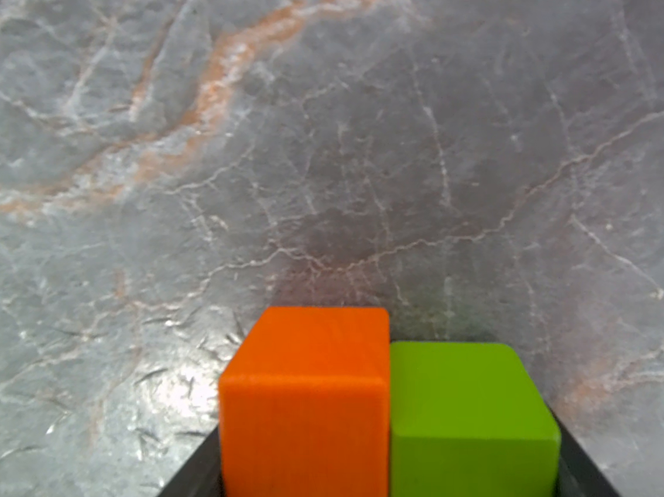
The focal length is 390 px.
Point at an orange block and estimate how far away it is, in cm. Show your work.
Location: (304, 380)
Edges: (221, 442), (388, 442)
Size in pixels = 388 − 221 = 167 px
Real size ≈ 3.0 cm
Distance from the camera = focal length × real size ÷ size in pixels = 390 × 3.0 ÷ 167 = 7.0 cm
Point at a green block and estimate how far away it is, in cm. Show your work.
Location: (475, 431)
Edges: (391, 459), (557, 460)
Size in pixels = √((557 − 391)² + (460 − 459)²) = 166 px
Real size ≈ 2.9 cm
Distance from the camera = focal length × real size ÷ size in pixels = 390 × 2.9 ÷ 166 = 6.8 cm
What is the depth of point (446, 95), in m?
0.090
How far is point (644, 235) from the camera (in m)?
0.098
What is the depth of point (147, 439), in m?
0.102
